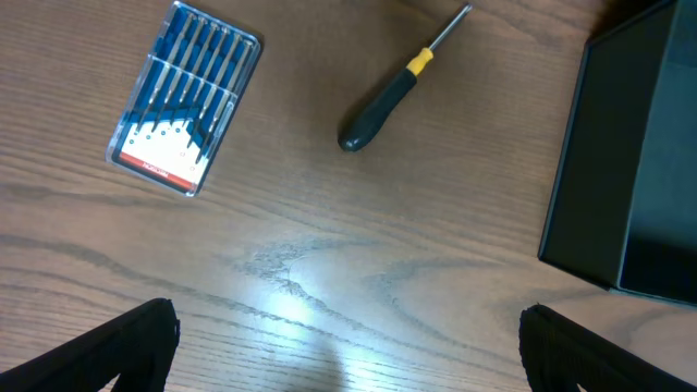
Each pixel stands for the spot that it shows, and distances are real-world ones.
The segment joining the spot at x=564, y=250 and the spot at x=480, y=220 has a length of 63 millimetres.
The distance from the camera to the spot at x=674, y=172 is 290 millimetres.
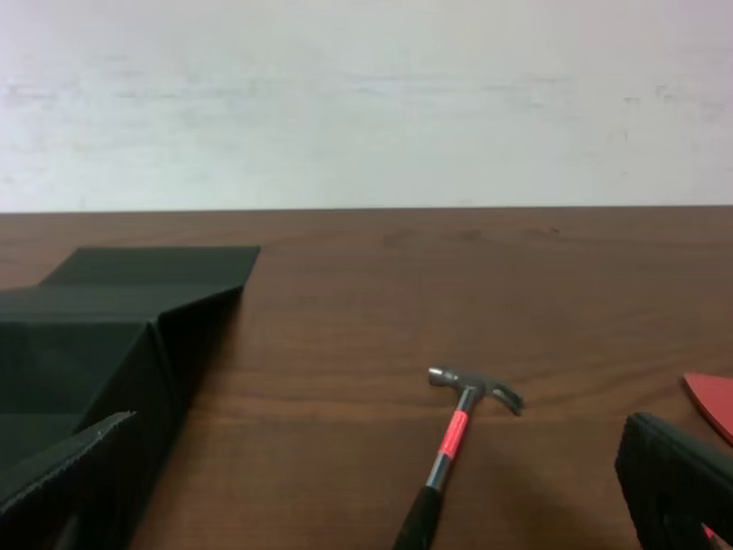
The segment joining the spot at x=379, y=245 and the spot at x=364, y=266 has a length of 48 millimetres.
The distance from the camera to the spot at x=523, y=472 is 285 millimetres.
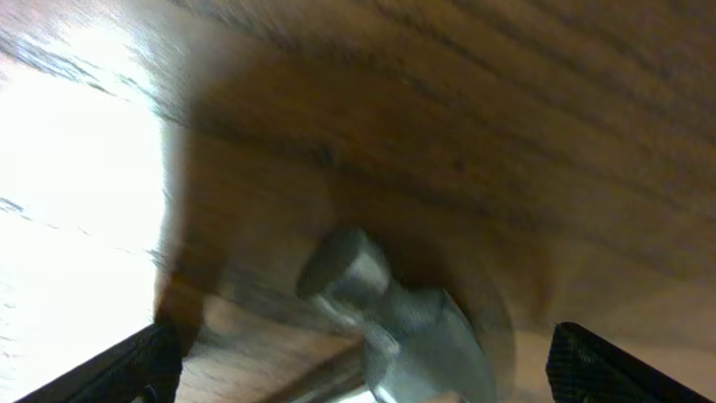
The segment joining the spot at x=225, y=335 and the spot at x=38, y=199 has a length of 45 millimetres.
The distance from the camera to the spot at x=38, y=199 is 80 millimetres.
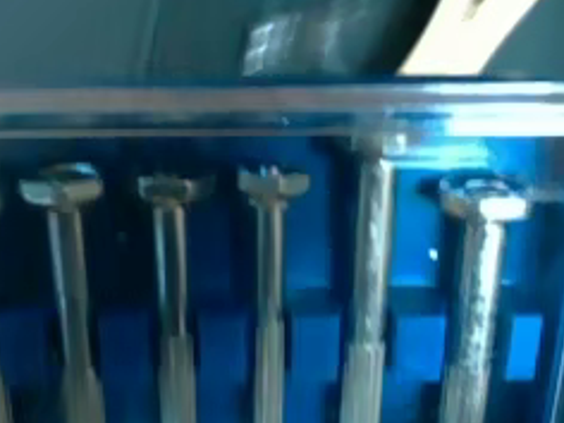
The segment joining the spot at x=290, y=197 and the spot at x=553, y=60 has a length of 258 millimetres.
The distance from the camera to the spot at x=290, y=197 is 67 millimetres.
